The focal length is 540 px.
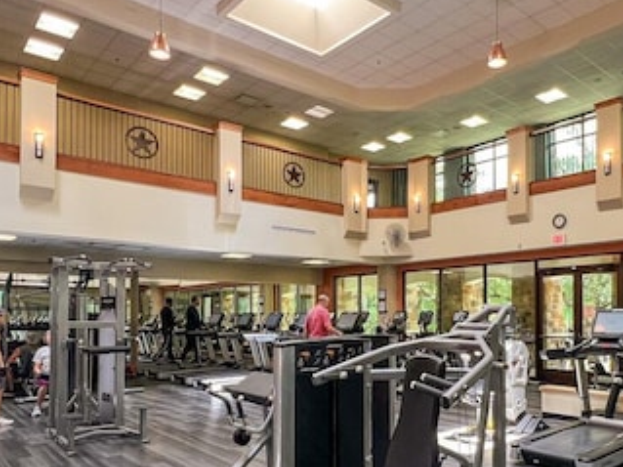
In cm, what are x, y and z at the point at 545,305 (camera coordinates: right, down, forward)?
(462, 142, 1004)

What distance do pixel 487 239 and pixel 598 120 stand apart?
3.07 meters

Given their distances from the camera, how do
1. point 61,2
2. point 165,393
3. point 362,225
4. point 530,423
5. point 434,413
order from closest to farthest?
1. point 434,413
2. point 530,423
3. point 61,2
4. point 165,393
5. point 362,225

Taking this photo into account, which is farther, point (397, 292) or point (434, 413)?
point (397, 292)

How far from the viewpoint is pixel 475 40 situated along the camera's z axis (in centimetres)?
901

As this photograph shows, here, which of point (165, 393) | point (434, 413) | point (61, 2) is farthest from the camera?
point (165, 393)

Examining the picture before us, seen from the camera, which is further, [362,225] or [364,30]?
[362,225]

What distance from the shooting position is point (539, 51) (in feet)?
28.4

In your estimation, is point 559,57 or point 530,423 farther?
point 559,57

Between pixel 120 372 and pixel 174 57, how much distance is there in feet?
18.4

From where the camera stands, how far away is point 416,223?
472 inches

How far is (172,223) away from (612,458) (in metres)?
7.73

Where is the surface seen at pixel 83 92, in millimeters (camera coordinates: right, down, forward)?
(-4370, -2720, 11708)

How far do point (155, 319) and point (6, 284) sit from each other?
214 inches

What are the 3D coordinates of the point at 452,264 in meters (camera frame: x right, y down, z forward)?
(3.20, 0.71, 11.84)

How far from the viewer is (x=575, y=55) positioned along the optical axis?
336 inches

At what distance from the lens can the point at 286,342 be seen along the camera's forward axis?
3.30 meters

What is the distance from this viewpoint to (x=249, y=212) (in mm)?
10895

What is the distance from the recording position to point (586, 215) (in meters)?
8.94

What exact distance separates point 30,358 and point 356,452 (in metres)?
8.19

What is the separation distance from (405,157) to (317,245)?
15.3ft

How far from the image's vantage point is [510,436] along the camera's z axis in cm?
575

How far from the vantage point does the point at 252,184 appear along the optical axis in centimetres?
1131
